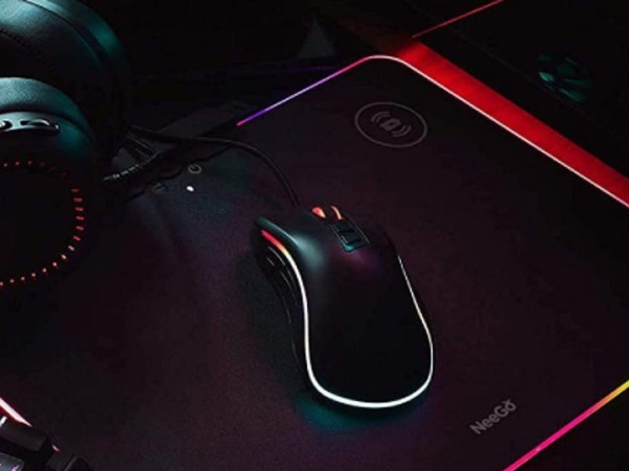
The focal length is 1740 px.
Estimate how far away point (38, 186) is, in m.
0.81
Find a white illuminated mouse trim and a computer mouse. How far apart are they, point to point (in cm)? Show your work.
White illuminated mouse trim: pixel (308, 344), depth ~ 82.9 cm
Computer mouse: pixel (347, 306), depth ~ 82.3 cm
Offset in the image plane ~ 2.5 cm
Depth offset = 82.9 - 82.3 = 0.6 cm
Distance = sqrt(offset in the image plane**2 + depth offset**2) = sqrt(2.5**2 + 0.6**2) = 2.6 cm
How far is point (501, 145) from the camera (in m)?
0.95
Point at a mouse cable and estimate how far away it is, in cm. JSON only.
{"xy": [205, 141], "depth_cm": 93.8}
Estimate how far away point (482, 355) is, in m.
0.85
